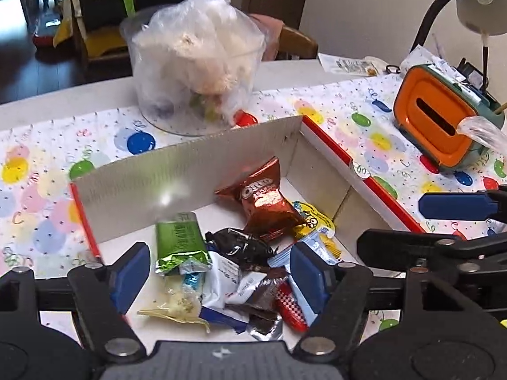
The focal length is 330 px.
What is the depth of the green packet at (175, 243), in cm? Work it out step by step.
Physical size ≈ 4.3 cm
Endpoints: (157, 246), (203, 241)
Size in pixels = √((203 - 157)² + (246 - 241)²) = 46 px
Distance from the camera = focal length × physical size / size in pixels = 330 × 4.3 / 46 = 30.8 cm
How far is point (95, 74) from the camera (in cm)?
188.9
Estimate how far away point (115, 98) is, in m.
0.559
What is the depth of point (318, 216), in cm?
40.0
